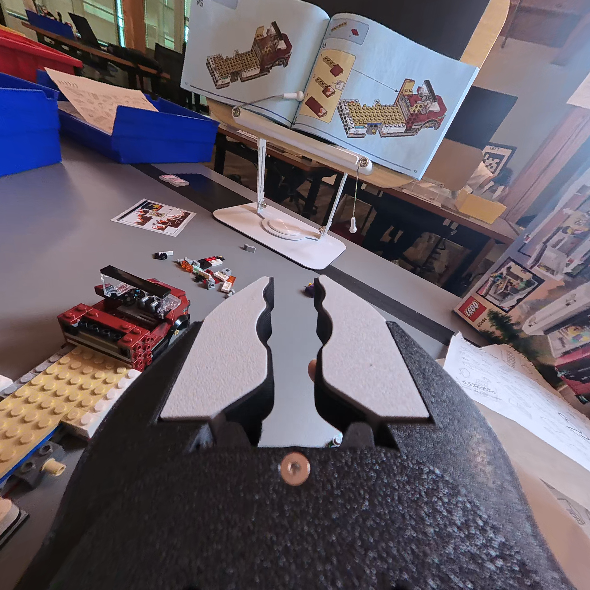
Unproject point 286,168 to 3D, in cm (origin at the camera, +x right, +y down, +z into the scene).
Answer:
(-6.1, -87.6, 172.0)

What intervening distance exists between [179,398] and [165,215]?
0.395 meters

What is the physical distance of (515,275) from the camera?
0.343m

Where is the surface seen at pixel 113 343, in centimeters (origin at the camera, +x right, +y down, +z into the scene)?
(-11.5, 3.1, 15.7)

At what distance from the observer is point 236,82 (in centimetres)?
33.9

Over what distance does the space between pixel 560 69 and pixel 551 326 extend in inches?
218.19

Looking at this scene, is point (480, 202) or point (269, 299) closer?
point (269, 299)

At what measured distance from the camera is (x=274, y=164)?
1736 mm

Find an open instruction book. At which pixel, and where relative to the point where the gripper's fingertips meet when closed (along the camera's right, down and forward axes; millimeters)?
[319,70], offset (30, -269, 161)

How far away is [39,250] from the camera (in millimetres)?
252

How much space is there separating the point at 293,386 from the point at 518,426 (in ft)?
0.556

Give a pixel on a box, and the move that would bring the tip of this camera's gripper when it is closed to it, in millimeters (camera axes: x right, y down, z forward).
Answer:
(526, 287), offset (311, -2, 188)

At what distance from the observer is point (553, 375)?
0.311 meters

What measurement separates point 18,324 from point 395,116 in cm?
42.9

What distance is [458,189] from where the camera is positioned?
1390 millimetres

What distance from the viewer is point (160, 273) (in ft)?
0.915

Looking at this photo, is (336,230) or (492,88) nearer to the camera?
(336,230)

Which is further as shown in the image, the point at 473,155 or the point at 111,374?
the point at 473,155

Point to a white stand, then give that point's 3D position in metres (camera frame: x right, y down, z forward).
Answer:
(281, 233), at (-0.025, -0.111, 0.442)

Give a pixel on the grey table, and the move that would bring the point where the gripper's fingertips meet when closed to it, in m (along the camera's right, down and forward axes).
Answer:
(64, 223), offset (-0.277, -0.078, 0.153)

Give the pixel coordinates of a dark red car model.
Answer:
[124, 316]

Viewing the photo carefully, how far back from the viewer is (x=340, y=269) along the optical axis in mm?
421
